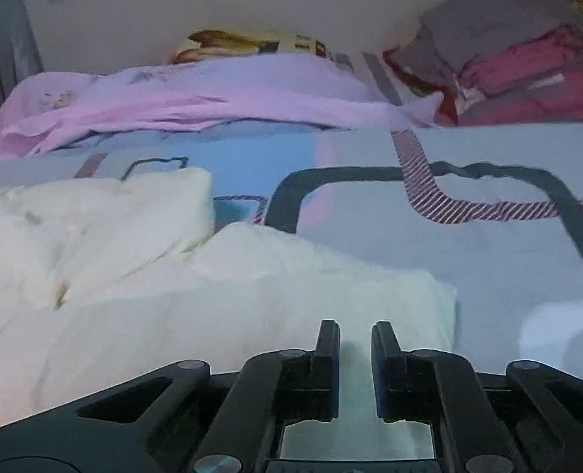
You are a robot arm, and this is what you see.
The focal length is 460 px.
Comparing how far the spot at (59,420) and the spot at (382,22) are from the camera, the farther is the spot at (382,22).
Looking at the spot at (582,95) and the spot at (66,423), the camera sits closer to the spot at (66,423).
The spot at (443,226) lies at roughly 32.7 cm from the camera.
